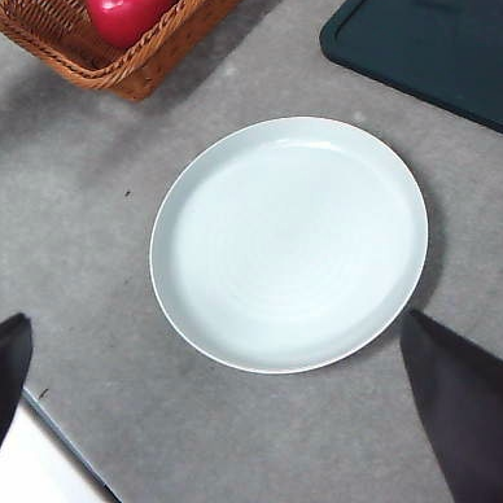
Q: To lose sight of the dark rectangular tray seen at (491, 36) as quickly as possible by panning, which way should the camera go, right or left?
A: left
Q: Looking at this photo's reflection in a mirror, which side of the picture is the dark rectangular tray seen at (491, 36) on, left or right?
A: left
